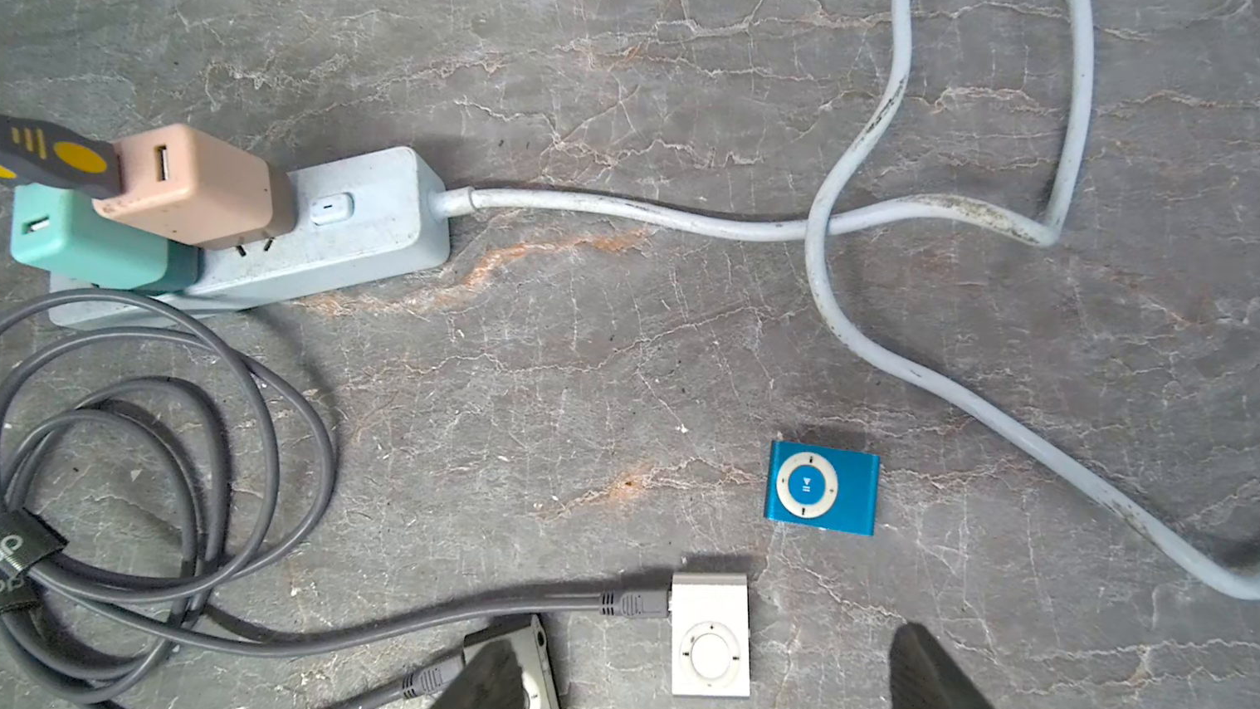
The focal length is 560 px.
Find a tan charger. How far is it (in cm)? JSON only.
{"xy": [202, 193], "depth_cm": 19.7}
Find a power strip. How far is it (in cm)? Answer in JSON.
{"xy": [368, 232], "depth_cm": 23.2}
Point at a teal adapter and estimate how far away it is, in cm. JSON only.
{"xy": [63, 239], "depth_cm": 19.3}
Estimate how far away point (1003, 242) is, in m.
0.230
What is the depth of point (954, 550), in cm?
21.2
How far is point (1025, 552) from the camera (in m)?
0.209
